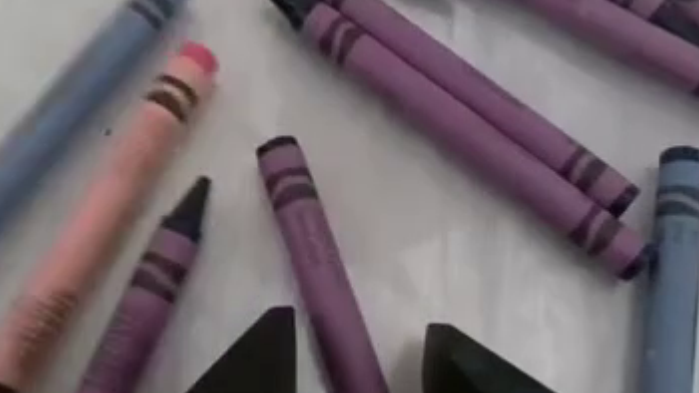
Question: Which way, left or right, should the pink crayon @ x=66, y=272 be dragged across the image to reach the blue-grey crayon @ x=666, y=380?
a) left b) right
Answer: b

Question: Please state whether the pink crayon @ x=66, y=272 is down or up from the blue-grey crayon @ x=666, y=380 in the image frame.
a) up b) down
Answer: a

